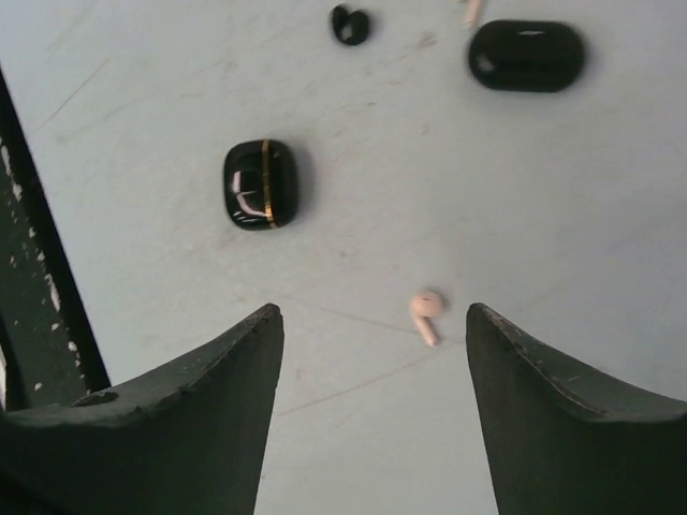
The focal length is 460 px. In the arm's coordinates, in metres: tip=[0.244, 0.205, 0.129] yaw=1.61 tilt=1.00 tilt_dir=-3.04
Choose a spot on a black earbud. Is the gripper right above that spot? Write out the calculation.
Black earbud: pixel (349, 21)
Spot straight below the gripper: (397, 312)
Gap right in the picture ~ -0.026 m
Gap up in the picture ~ 0.178 m
Picture right, in the arm's axes = (cos(yaw), sin(yaw)) = (cos(1.61), sin(1.61)) = (-0.039, 0.999)
Picture up, in the arm's axes = (-sin(yaw), cos(yaw)) = (-0.999, -0.039)
Move = gap right * picture right + gap up * picture up = -0.026 * (-0.039, 0.999) + 0.178 * (-0.999, -0.039) = (-0.177, -0.033) m
Goal = tip + move = (0.244, 0.205) + (-0.177, -0.033) = (0.067, 0.172) m
Length of the move = sqrt((-0.177)**2 + (-0.033)**2) = 0.180 m
Lined up (within 0.02 m)? 0.180 >= 0.02, so no
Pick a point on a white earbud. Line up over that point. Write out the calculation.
White earbud: pixel (425, 308)
Spot straight below the gripper: (397, 312)
Gap right in the picture ~ 0.016 m
Gap up in the picture ~ 0.002 m
Picture right, in the arm's axes = (cos(yaw), sin(yaw)) = (cos(1.61), sin(1.61)) = (-0.039, 0.999)
Picture up, in the arm's axes = (-sin(yaw), cos(yaw)) = (-0.999, -0.039)
Move = gap right * picture right + gap up * picture up = 0.016 * (-0.039, 0.999) + 0.002 * (-0.999, -0.039) = (-0.003, 0.016) m
Goal = tip + move = (0.244, 0.205) + (-0.003, 0.016) = (0.241, 0.221) m
Length of the move = sqrt((-0.003)**2 + 0.016**2) = 0.016 m
Lined up to begin with (within 0.02 m)? 0.016 < 0.02, so yes
